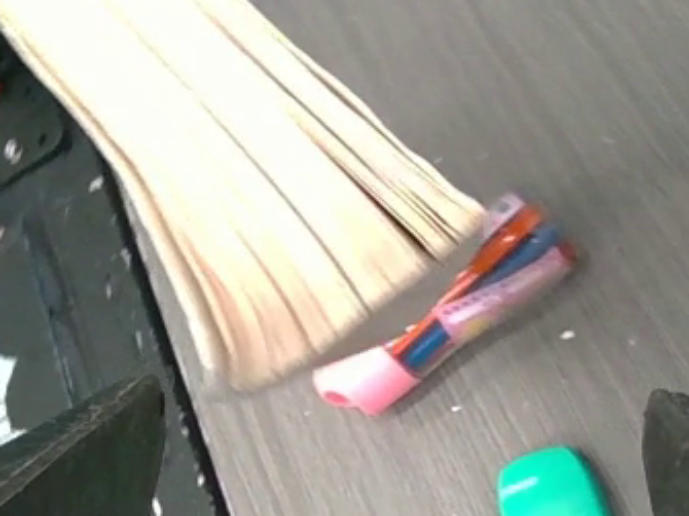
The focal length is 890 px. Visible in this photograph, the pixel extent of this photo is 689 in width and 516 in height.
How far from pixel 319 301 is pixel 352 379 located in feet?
0.87

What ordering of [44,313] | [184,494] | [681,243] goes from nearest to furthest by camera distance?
[681,243] → [184,494] → [44,313]

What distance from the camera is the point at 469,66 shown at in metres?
0.47

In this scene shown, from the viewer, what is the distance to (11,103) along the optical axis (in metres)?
0.59

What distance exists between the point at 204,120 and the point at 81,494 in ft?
0.19

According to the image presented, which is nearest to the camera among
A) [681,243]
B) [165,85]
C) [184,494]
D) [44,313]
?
[165,85]

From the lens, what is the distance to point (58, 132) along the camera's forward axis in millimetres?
566

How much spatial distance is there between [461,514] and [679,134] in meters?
0.20

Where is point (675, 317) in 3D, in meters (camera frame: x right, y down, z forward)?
(0.148, 0.027, 0.385)

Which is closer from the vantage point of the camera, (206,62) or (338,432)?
(206,62)

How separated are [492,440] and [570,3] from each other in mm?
226

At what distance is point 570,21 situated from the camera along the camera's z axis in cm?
45.1

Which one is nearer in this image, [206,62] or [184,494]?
[206,62]

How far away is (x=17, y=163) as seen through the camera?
0.57 metres

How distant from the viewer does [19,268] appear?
0.55 meters

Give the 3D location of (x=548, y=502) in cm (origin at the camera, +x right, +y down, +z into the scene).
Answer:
(8.6, 10.3, 36.2)

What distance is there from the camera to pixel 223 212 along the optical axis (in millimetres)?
140

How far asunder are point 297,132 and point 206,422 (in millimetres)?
351

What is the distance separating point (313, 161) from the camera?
0.14m

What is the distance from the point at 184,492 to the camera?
463mm

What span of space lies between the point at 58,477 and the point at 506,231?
0.971 ft

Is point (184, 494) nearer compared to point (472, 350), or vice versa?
point (472, 350)

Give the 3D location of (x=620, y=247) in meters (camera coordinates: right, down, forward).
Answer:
(0.128, -0.005, 0.404)
